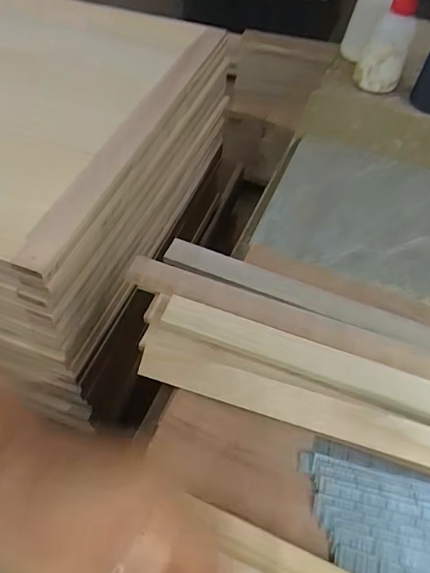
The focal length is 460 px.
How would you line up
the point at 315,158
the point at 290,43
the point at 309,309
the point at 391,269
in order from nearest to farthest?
the point at 309,309 → the point at 391,269 → the point at 315,158 → the point at 290,43

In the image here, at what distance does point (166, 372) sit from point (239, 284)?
0.320 ft

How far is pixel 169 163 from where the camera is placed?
53.3cm

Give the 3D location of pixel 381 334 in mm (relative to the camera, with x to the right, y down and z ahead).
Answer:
(130, 38, 365)

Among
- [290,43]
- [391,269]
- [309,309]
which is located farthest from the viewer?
[290,43]

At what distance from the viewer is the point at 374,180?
52.0 cm

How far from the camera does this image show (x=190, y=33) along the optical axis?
62.5 centimetres

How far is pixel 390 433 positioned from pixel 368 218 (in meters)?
0.234

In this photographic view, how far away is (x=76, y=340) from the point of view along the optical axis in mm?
442

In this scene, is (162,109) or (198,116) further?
(198,116)

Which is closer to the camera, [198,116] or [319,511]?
[319,511]

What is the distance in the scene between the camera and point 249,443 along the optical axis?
1.060ft

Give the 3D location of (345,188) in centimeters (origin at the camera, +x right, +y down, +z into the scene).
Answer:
(14.4, -10.8, 50.7)

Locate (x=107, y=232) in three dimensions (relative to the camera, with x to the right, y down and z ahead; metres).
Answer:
(-0.105, -0.053, 0.447)

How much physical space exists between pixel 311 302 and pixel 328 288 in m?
0.030

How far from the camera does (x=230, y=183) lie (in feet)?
2.973

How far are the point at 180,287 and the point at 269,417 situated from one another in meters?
0.122

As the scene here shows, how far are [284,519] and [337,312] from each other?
15.9 cm

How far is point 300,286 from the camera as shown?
400 millimetres

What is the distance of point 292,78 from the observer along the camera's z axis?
4.180 ft

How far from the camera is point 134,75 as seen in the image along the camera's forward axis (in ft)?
1.723

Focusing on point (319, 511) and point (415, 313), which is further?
point (415, 313)

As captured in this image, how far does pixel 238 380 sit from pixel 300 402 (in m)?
0.046
